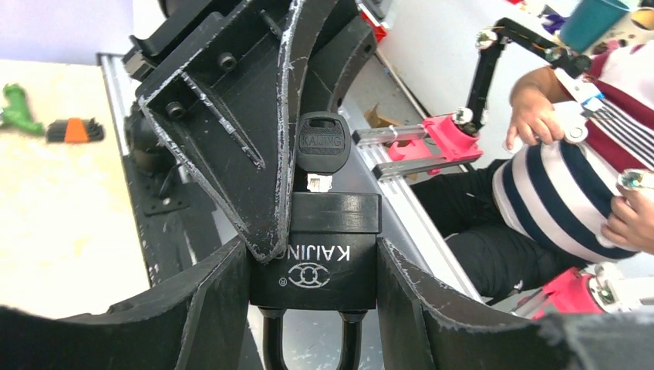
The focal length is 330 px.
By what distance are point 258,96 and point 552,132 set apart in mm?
664

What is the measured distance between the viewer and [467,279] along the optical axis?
28.60 inches

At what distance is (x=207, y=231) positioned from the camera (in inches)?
21.62

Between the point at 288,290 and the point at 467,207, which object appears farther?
the point at 467,207

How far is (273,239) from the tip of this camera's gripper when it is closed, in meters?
0.025

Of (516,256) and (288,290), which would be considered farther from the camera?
(516,256)

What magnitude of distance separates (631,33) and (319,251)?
2.638m

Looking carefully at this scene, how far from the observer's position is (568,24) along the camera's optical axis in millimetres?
1951

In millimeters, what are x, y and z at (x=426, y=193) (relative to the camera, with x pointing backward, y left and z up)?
(-1069, -305, -19)

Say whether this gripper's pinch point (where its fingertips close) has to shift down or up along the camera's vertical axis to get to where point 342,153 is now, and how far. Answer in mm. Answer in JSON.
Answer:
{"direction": "up", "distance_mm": 40}

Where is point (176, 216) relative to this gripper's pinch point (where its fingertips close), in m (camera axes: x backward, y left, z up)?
(-0.395, 0.248, -0.022)

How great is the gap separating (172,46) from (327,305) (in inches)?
4.89

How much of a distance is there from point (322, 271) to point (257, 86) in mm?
82

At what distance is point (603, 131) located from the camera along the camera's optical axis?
2.134ft

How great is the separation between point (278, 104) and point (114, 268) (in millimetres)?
470

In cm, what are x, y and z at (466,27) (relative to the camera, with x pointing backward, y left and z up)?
(-233.4, -95.1, 114.0)

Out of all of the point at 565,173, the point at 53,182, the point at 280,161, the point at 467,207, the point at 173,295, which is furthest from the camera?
the point at 467,207

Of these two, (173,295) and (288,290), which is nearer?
(173,295)

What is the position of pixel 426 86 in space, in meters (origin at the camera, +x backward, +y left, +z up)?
(-2.686, -0.762, 0.822)

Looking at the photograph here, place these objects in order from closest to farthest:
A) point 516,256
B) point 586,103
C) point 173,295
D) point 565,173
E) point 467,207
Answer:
1. point 173,295
2. point 586,103
3. point 565,173
4. point 516,256
5. point 467,207

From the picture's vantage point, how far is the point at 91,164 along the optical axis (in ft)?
1.776

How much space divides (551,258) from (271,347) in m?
0.904

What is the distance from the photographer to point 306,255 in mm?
132

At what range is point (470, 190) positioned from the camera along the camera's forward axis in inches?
40.10

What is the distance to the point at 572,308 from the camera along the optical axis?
0.736m

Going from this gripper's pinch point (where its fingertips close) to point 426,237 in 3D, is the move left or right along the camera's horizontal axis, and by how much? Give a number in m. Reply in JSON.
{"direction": "right", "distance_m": 0.221}

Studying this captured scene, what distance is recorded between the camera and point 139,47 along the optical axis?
134 mm
